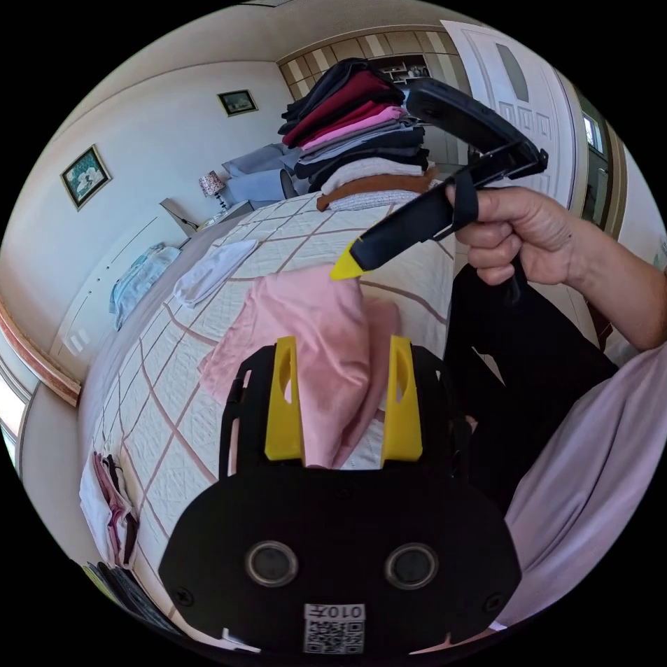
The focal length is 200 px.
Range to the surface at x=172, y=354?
49 centimeters from the camera.
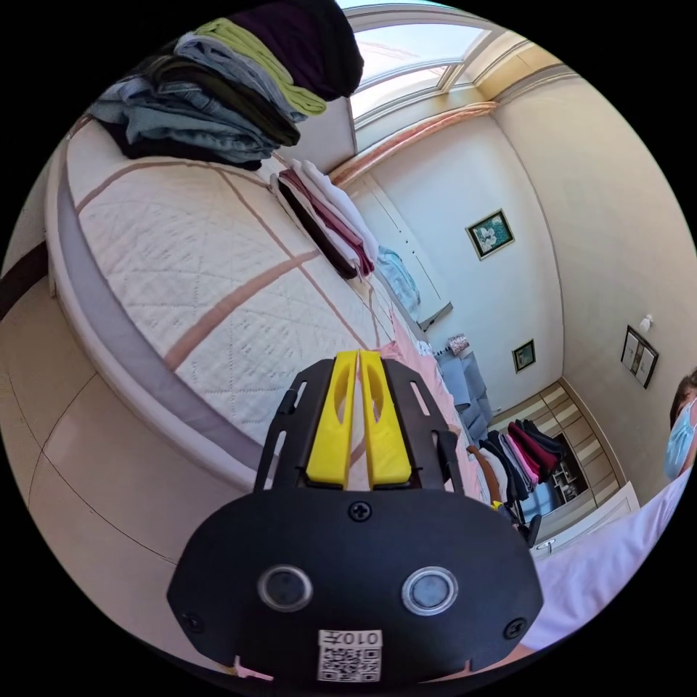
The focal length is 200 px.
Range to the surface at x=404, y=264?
265 centimeters from the camera.
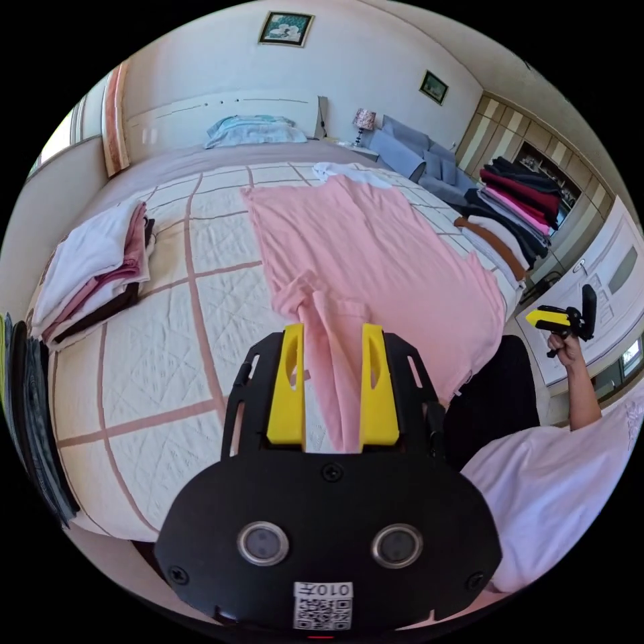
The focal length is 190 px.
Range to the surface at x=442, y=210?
83 centimeters from the camera.
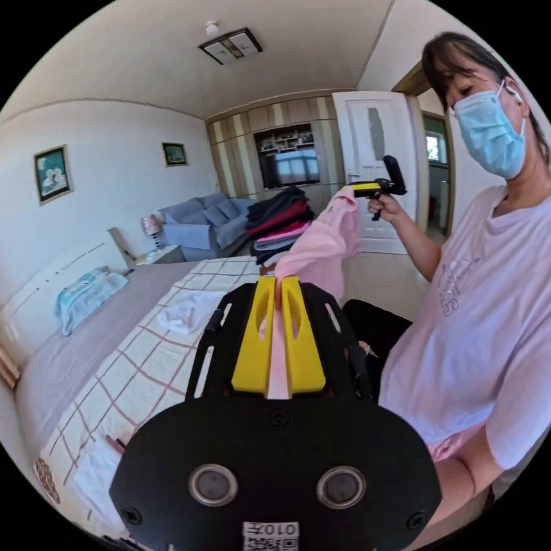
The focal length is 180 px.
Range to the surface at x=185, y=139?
325 centimeters from the camera.
